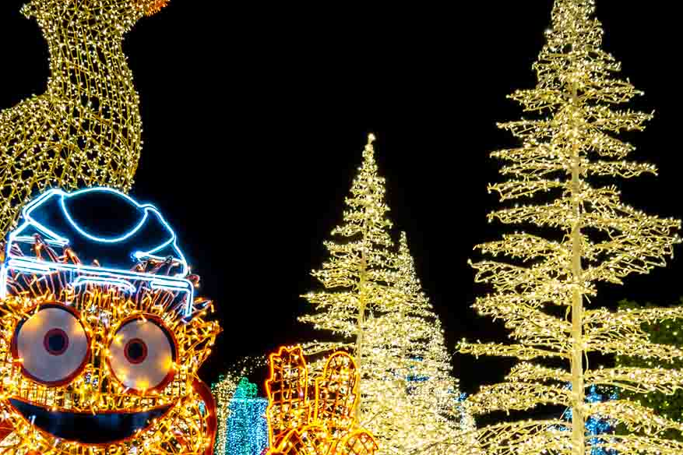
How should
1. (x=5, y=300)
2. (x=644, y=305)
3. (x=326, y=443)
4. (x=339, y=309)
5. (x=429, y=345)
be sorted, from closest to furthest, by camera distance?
(x=5, y=300)
(x=326, y=443)
(x=644, y=305)
(x=339, y=309)
(x=429, y=345)

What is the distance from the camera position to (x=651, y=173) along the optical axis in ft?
41.2

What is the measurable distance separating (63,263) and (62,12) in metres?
5.53

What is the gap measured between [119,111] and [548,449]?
6.61m

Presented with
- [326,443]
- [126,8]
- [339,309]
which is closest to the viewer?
[326,443]

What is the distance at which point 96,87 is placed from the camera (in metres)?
11.2

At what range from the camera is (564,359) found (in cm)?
1286

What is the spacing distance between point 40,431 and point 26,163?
541cm

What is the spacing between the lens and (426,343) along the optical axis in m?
24.8

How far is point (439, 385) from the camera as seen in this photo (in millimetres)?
25034

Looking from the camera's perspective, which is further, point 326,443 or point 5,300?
point 326,443

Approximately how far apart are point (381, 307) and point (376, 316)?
409cm

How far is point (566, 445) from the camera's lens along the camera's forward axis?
11913mm

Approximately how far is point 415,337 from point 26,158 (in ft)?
33.5

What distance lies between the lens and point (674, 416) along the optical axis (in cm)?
1299

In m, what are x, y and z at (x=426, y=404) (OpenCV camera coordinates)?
(1.90, 3.96, 21.64)

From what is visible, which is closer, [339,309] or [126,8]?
[126,8]

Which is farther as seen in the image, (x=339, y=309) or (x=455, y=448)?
(x=339, y=309)

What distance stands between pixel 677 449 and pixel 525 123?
4.50 meters

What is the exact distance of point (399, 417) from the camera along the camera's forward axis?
17086 millimetres

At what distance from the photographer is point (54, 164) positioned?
11031 millimetres

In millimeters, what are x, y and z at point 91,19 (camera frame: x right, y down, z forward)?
(-2873, -2391, 11386)

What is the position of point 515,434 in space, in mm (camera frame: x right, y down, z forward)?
(2197, 2606, 12173)
